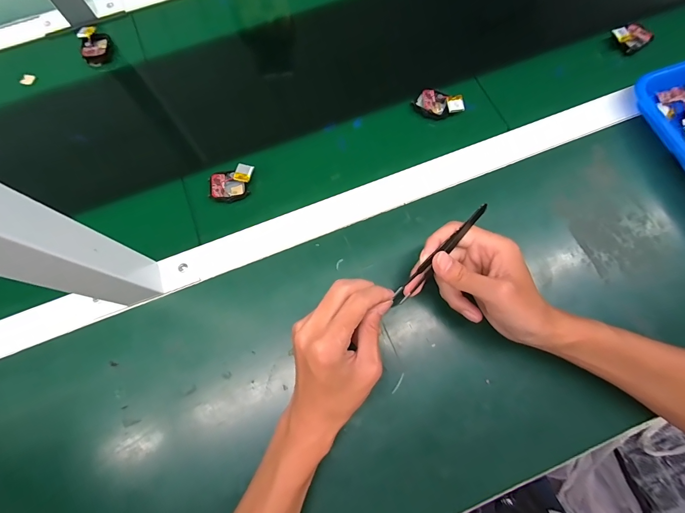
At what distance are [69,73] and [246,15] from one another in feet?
1.976

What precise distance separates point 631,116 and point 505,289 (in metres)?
0.341

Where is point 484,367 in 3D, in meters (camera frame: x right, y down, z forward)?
(0.144, 0.113, 0.331)

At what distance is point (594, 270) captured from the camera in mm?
360

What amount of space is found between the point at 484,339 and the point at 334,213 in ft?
0.699

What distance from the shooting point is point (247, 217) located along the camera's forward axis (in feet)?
1.285

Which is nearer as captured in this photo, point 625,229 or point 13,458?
point 13,458

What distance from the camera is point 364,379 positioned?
0.884 feet

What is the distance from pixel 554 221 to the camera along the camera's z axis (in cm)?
37.3

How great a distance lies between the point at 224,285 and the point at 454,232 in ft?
0.808

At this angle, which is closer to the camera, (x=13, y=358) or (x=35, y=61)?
(x=13, y=358)

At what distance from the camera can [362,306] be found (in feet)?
0.867

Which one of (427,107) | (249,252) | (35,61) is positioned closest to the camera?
(249,252)

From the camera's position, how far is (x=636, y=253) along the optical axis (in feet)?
1.189

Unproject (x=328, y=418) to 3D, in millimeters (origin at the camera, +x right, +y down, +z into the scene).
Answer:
(-12, 133, 269)

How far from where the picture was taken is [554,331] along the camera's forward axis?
280mm

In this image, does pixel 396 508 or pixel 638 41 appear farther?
pixel 638 41

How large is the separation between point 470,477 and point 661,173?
0.434 metres

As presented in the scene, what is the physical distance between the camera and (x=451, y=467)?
312 millimetres

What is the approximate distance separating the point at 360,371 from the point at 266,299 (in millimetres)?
139

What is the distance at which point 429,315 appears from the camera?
0.347 meters

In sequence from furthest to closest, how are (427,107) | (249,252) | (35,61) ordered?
(35,61)
(427,107)
(249,252)

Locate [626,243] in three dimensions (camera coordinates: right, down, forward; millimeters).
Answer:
(318, -15, 367)
